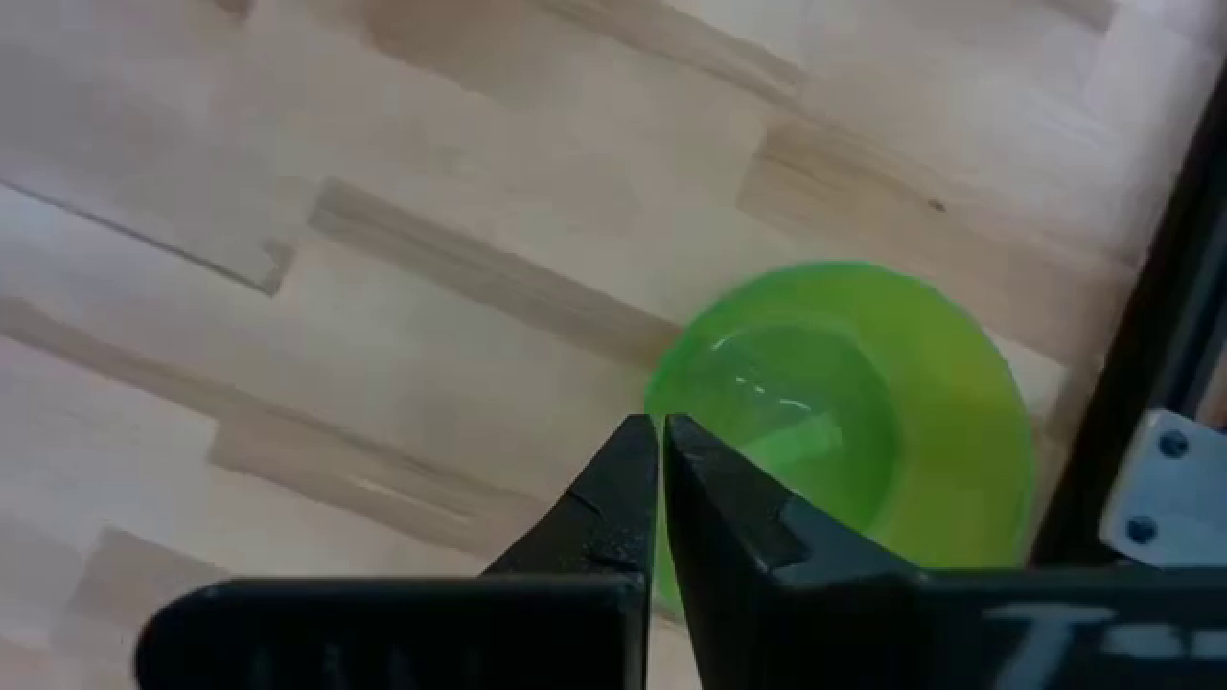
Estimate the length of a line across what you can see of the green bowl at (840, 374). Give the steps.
True size ≈ 12.7 cm
Opposite edges: (705, 310), (1033, 482)
Size in the image = √((1033 - 705)² + (482 - 310)²) = 370 px
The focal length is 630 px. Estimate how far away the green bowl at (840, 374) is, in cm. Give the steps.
Depth = focal length × true size / size in the image = 630 × 12.7 / 370 = 21.6 cm
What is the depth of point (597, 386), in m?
0.22
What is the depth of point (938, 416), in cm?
21.6
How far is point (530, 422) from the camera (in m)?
0.22
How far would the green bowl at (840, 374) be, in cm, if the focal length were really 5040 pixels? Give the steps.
Depth = focal length × true size / size in the image = 5040 × 12.7 / 370 = 173.0 cm
